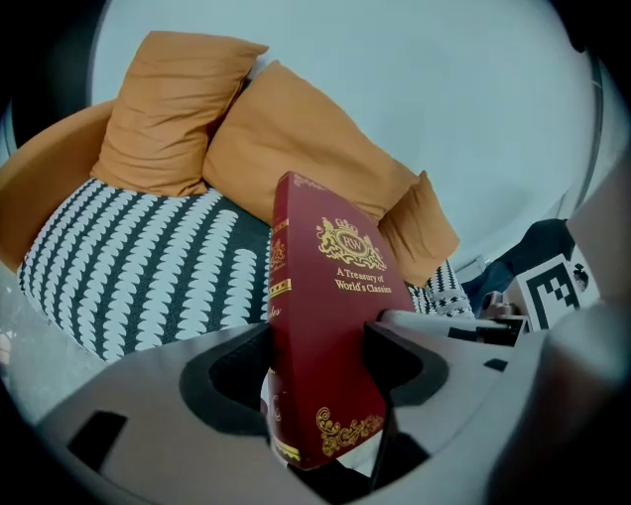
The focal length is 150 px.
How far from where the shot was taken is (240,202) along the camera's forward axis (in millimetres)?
323

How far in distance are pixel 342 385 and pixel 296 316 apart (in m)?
0.052

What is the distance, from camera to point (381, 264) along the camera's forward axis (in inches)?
5.51

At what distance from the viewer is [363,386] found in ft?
0.253

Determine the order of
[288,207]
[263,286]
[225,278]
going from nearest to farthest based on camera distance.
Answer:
[288,207]
[225,278]
[263,286]

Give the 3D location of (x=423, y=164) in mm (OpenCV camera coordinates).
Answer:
(431, -354, 472)

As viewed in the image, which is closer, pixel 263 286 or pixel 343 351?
pixel 343 351

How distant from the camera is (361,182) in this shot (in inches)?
11.56

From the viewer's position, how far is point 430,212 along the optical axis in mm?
443

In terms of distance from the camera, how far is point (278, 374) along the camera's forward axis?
0.069m

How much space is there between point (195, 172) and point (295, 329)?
41.0 cm

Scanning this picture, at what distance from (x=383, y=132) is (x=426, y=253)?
1.610 feet

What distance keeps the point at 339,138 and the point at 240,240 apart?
0.292 m

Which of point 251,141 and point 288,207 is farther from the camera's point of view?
point 251,141

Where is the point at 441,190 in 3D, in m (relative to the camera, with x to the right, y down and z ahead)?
(0.590, -0.289, 0.553)

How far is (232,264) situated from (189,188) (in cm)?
22.3

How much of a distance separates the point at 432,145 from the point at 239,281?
2.473 ft

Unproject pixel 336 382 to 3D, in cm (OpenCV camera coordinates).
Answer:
(1.2, 7.7, 7.2)

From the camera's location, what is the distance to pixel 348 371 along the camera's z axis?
7.9 cm

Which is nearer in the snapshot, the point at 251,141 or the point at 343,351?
the point at 343,351

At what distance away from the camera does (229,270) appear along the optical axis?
0.250m

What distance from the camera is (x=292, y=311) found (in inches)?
3.22

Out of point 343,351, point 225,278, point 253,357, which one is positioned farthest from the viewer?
point 225,278
